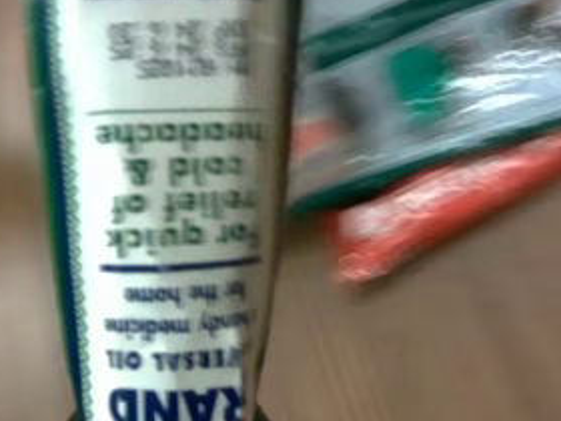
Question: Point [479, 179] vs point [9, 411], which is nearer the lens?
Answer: Point [479, 179]

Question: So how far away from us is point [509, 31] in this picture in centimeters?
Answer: 28.1 cm

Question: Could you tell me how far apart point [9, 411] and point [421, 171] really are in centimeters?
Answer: 22.9 cm

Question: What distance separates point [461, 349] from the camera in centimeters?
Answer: 26.6 cm

